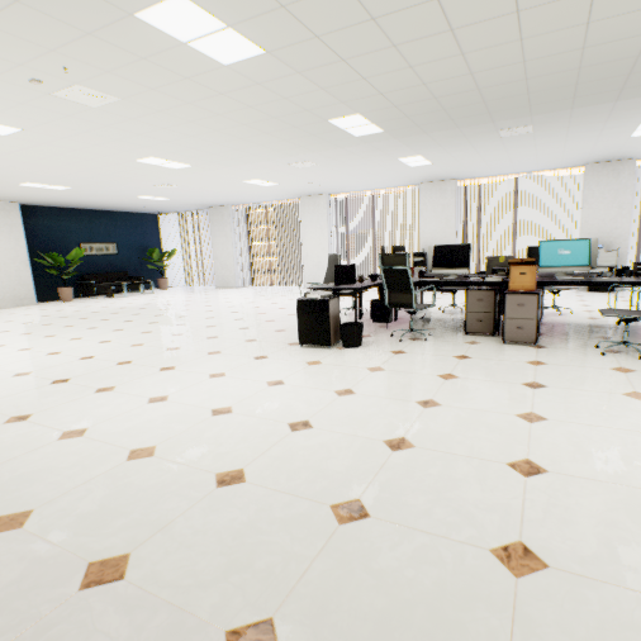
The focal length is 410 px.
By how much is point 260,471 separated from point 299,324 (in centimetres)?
307

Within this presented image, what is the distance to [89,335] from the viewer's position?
711 cm

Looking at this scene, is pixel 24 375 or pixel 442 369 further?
pixel 24 375

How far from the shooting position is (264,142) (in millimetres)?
6644

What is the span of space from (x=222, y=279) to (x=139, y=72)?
11796 mm

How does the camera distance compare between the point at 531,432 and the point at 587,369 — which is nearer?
the point at 531,432

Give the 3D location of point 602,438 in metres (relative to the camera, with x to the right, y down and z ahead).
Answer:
(1.80, 0.75, 2.50)

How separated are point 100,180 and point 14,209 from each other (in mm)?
4871

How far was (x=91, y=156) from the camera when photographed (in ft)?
23.5

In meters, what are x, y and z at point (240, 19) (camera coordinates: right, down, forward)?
(-0.61, -2.29, 3.16)

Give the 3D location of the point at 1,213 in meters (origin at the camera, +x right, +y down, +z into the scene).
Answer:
(-9.01, -3.02, 11.93)

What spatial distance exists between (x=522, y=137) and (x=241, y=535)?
7.52 m

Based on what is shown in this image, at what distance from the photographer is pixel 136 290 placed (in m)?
16.2

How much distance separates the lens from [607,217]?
31.0 ft

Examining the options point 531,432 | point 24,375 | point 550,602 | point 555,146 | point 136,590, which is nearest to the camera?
point 550,602

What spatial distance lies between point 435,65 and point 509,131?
3.10m

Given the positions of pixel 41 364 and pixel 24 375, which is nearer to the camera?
pixel 24 375

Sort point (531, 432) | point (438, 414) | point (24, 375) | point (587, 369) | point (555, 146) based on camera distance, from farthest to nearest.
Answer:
1. point (555, 146)
2. point (24, 375)
3. point (587, 369)
4. point (438, 414)
5. point (531, 432)

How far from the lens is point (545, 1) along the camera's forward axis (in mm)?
3012

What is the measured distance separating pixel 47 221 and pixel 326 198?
29.2 feet

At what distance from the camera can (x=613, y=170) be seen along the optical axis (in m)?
9.24

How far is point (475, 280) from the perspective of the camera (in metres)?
5.61

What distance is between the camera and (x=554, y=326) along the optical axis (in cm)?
591
